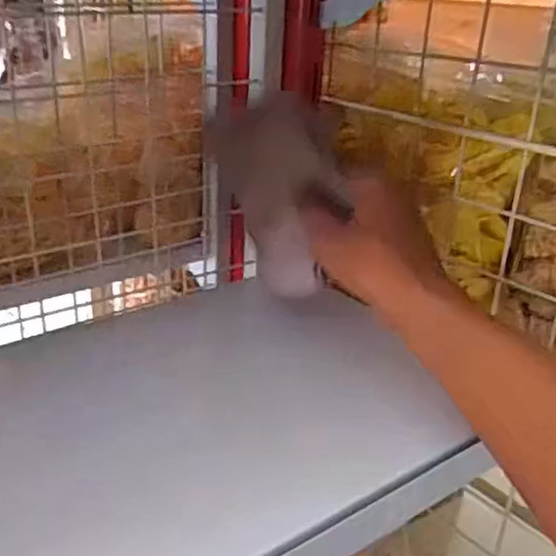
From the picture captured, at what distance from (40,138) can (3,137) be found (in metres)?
0.030

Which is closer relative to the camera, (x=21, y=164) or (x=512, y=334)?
(x=512, y=334)

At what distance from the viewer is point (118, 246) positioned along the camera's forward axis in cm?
64.2

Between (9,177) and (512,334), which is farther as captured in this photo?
(9,177)

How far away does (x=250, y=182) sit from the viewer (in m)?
0.561

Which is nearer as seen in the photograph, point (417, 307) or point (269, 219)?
point (417, 307)

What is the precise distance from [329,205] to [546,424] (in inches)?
8.24

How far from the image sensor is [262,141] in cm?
54.0

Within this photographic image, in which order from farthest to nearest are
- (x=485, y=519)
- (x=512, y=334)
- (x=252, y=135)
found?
1. (x=485, y=519)
2. (x=252, y=135)
3. (x=512, y=334)

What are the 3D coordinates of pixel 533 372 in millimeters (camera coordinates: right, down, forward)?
(137, 51, 369)

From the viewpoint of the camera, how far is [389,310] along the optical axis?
0.430m

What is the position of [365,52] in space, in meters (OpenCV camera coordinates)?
(0.073, -0.190, 0.586)

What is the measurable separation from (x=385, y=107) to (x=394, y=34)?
0.058m

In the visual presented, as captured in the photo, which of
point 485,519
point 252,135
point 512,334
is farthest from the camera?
point 485,519

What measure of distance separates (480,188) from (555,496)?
0.291 m

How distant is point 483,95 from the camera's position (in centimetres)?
54.3

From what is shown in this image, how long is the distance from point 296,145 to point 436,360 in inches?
8.16

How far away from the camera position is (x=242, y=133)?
1.785 feet

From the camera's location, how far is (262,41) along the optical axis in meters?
0.563

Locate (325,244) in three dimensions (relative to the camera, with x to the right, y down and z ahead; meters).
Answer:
(0.033, -0.023, 0.473)

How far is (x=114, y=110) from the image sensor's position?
60.3 centimetres

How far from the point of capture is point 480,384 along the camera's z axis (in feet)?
1.281

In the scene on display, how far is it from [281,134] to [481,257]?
19.7 centimetres
